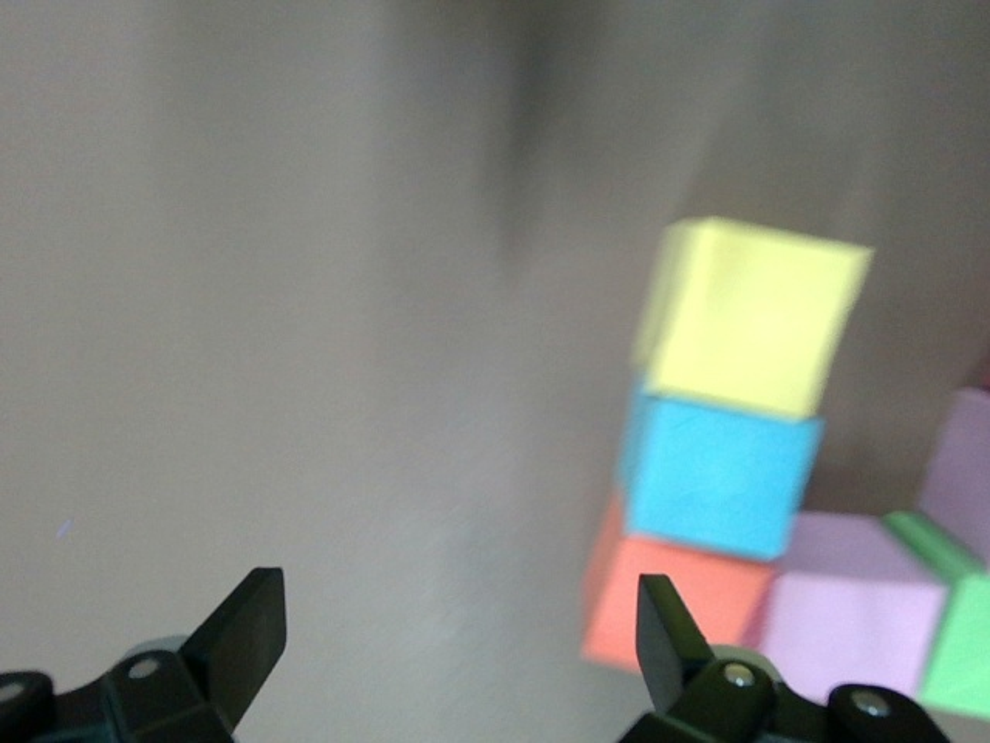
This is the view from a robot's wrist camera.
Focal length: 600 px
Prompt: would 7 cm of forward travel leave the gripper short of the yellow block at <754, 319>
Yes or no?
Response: No

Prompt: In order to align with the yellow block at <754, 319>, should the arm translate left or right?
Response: Right for the yellow block at <754, 319>.

